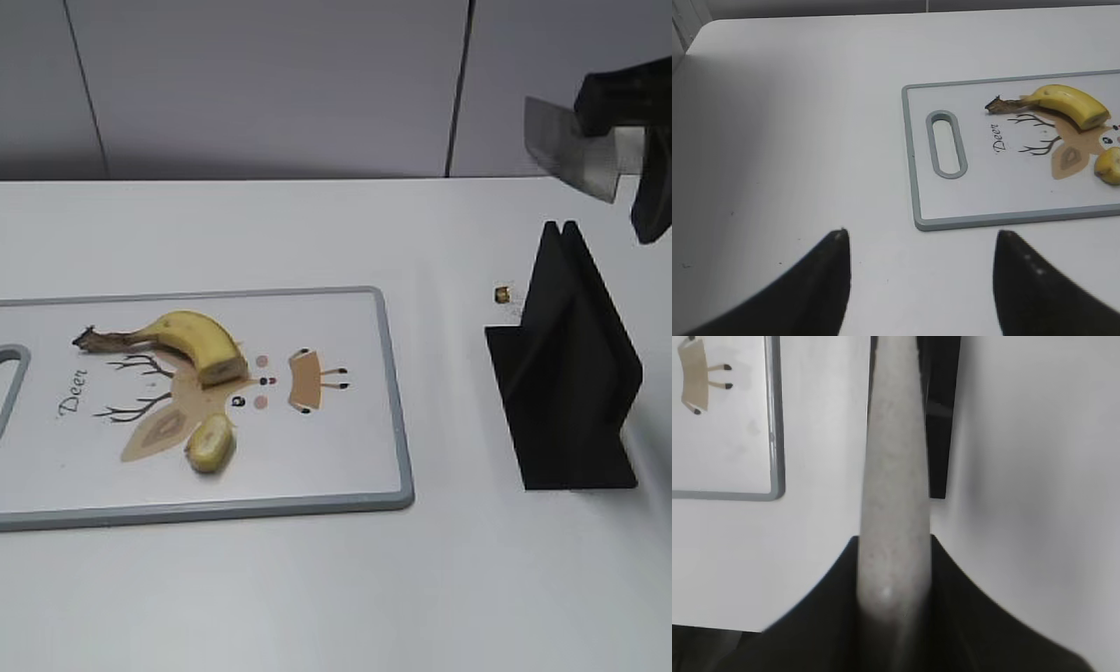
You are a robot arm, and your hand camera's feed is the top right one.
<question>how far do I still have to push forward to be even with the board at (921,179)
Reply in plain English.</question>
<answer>The approach depth from the fingertips to the board at (921,179) is about 27.9cm.</answer>
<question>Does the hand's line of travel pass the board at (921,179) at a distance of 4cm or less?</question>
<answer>No.</answer>
